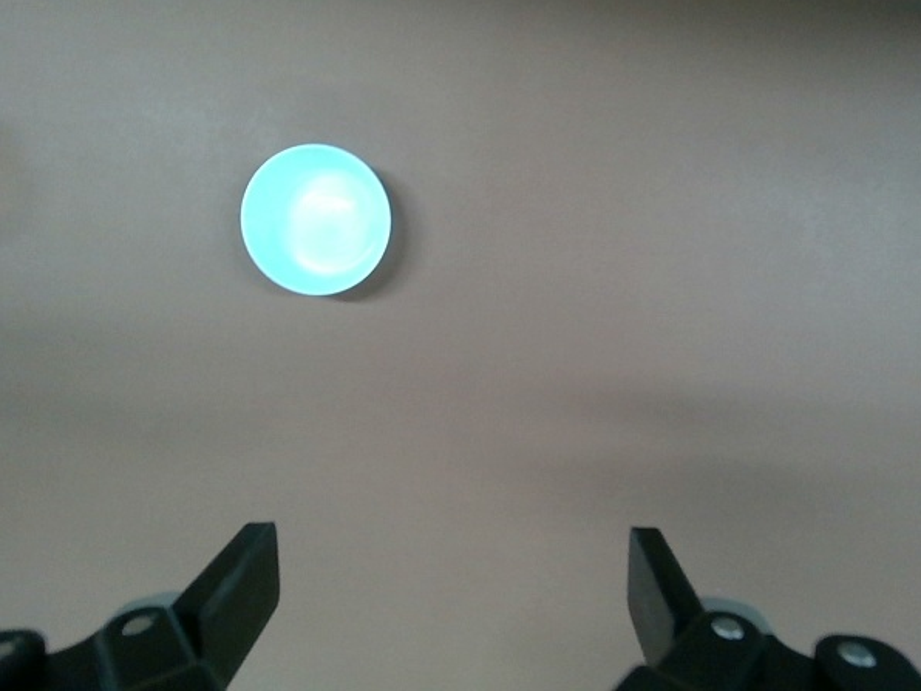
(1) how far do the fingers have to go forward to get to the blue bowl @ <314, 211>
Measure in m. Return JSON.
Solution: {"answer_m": 0.373}
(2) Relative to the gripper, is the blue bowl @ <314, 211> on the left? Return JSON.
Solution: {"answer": true}
